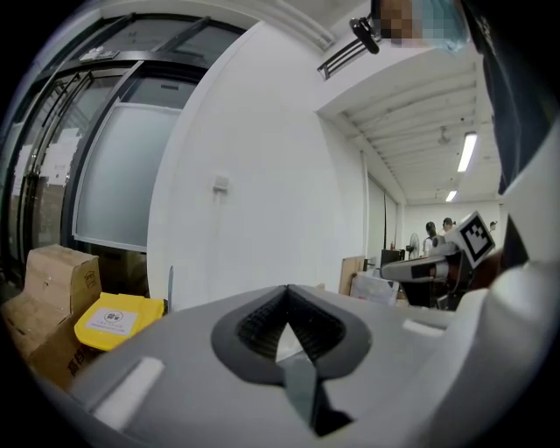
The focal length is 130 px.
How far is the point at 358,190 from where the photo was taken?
176.7 cm

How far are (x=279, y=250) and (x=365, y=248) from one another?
1.53m

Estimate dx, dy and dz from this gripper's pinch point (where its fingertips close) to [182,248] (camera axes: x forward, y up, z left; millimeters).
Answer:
(514, -92, 567)

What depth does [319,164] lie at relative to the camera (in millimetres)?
1275

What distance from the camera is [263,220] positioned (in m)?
0.91

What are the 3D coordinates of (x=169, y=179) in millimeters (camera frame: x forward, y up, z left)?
(586, 238, 636)

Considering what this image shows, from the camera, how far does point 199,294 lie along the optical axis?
0.65m

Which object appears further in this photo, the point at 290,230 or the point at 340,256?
the point at 340,256

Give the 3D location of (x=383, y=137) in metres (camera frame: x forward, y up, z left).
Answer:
(1.723, 1.468, -1.753)

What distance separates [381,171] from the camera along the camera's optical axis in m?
2.56

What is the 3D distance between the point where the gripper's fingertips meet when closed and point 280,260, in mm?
894

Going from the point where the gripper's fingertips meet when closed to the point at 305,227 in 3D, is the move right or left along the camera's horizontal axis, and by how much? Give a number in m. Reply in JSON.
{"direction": "right", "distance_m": 0.192}

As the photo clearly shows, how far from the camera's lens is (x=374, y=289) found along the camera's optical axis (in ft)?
4.09

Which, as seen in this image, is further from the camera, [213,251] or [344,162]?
[344,162]

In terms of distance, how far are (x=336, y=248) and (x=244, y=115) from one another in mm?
1538

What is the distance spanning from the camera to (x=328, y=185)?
1.34 m

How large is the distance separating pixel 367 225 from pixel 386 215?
2120 millimetres

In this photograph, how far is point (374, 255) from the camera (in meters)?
2.64

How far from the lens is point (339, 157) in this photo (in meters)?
1.52

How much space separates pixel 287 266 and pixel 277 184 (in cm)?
64.5

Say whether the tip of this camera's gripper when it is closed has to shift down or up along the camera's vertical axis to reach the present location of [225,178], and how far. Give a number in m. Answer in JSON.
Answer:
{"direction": "up", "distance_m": 0.322}

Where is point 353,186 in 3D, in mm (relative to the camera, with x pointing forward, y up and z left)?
(1666, 488, -971)

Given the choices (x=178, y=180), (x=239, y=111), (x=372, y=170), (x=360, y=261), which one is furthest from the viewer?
(x=372, y=170)

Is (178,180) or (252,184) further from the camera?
(252,184)

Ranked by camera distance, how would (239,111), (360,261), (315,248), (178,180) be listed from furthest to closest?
(360,261) → (315,248) → (239,111) → (178,180)

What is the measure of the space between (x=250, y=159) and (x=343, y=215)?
1.19 metres

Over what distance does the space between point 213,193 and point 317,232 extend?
0.92m
